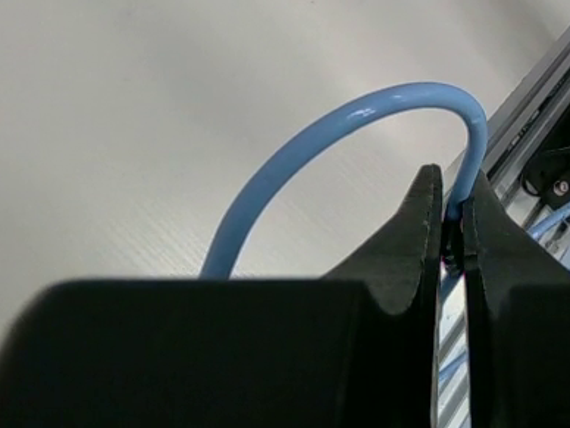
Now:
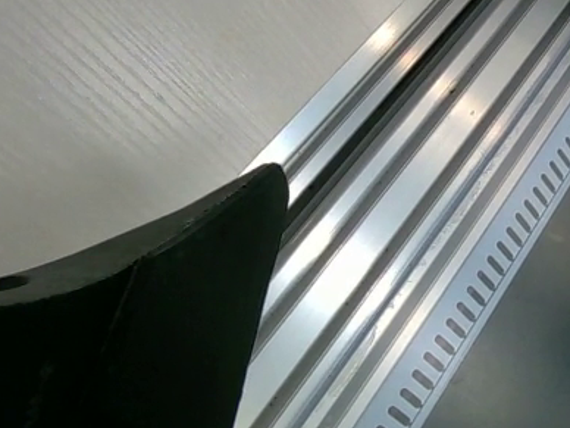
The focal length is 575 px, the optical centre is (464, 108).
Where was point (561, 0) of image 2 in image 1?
[520, 217]
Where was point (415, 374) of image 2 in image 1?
out of view
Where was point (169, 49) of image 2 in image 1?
hidden
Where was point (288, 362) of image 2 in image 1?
out of view
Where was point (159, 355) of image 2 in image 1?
on the gripper
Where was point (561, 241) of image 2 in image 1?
hidden
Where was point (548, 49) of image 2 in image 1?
hidden
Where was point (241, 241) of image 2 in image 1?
on the gripper
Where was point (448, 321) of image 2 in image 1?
out of view
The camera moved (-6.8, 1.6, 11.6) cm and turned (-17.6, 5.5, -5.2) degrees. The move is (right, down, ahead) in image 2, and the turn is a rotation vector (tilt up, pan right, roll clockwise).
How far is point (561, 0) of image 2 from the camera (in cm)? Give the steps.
In image 1: (520, 217)
Lens distortion: small
With the camera's turn undone = (520, 217) rotated by (17.6, -5.5, 5.2) degrees = (462, 41)
Parallax in x = 462 − 561 = -99 px
Pixels from centre = 462 − 464 = -2 px
Depth = (focal length × move right − pixels from centre × move ahead) / parallax = (575 × (-6.8) − (-2) × 11.6) / (-99) = (-3910 − (-23.2)) / (-99) = -3886.8 / (-99) = 39.3 cm
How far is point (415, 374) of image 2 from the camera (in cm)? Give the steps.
In image 1: out of view, so can't triangulate
Estimated depth ≈ 31.2 cm
